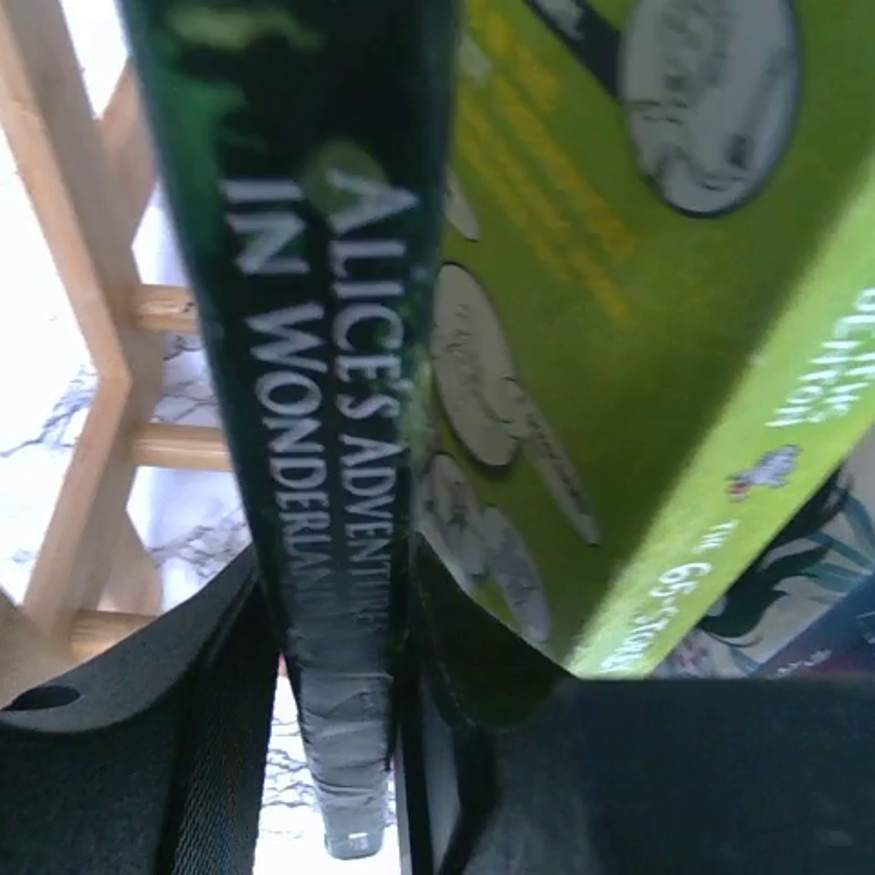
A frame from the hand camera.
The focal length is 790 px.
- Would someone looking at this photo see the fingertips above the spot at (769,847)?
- yes
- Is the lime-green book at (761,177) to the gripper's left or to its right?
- right
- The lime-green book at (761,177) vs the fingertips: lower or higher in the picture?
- higher
